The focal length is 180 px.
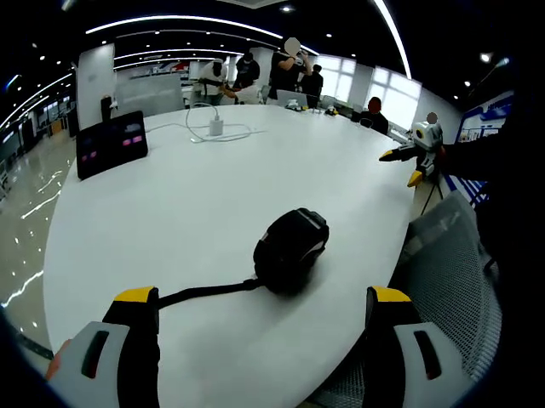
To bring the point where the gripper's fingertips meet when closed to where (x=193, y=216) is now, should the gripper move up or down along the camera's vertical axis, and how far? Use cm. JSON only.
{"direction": "up", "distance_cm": 4.4}

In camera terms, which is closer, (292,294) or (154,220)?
(292,294)

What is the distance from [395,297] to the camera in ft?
0.26

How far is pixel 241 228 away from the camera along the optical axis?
268 mm

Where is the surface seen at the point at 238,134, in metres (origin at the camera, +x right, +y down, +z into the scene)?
(-0.105, -0.256, 0.595)

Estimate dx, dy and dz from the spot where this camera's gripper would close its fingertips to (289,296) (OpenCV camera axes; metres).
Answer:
(0.022, 0.047, 0.078)

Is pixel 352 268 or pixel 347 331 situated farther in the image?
pixel 352 268

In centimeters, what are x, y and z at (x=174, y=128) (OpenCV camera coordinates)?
(-37.4, -31.3, 60.2)

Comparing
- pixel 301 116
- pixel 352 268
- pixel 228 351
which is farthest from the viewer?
pixel 301 116

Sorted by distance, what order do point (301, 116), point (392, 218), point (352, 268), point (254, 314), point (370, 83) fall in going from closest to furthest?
point (254, 314)
point (352, 268)
point (392, 218)
point (301, 116)
point (370, 83)

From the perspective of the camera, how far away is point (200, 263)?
0.21 m

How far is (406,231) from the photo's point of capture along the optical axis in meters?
0.32

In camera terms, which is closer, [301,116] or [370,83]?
[301,116]

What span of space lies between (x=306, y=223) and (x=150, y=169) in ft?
1.25

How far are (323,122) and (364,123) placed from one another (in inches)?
33.30

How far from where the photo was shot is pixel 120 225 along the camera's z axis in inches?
8.66

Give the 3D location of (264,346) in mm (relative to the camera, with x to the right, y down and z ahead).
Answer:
(-4, 141, 143)

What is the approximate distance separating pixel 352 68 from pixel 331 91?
1.16 metres

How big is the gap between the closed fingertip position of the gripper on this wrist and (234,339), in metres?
0.09

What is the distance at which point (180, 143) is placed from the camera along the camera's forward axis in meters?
0.49

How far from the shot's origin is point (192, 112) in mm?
851

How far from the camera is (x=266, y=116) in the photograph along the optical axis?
931 millimetres

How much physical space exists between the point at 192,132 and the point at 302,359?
68.9 centimetres

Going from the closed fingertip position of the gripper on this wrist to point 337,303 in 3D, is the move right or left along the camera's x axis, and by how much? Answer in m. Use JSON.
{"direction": "right", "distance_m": 0.083}

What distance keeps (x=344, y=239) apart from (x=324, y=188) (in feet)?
0.50

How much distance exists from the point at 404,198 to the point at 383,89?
213.79 inches

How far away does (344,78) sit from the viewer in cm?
430.3
